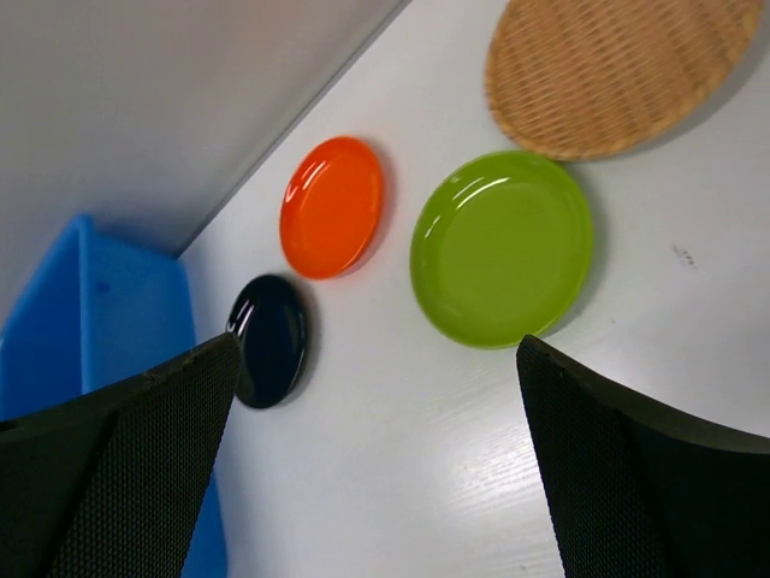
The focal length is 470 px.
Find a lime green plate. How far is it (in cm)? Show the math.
Position in the image: (501, 241)
Endpoints: (501, 153), (501, 347)
Apparent size = 347 - 153 = 194 px
Actual size: about 14.6 cm
Depth = focal length * actual size / apparent size = 470 * 14.6 / 194 = 35.4 cm
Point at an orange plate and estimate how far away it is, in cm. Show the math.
Position in the image: (332, 199)
Endpoints: (314, 279), (349, 137)
Apparent size = sqrt((349 - 314)^2 + (279 - 137)^2) = 146 px
Actual size: about 14.8 cm
Depth = focal length * actual size / apparent size = 470 * 14.8 / 146 = 47.6 cm
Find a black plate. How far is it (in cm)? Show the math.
Position in the image: (268, 318)
Endpoints: (267, 275), (267, 407)
Apparent size = 407 - 275 = 132 px
Actual size: about 14.4 cm
Depth = focal length * actual size / apparent size = 470 * 14.4 / 132 = 51.3 cm
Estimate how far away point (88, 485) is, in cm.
7.7
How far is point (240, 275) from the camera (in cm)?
59.5
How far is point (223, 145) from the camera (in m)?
0.60
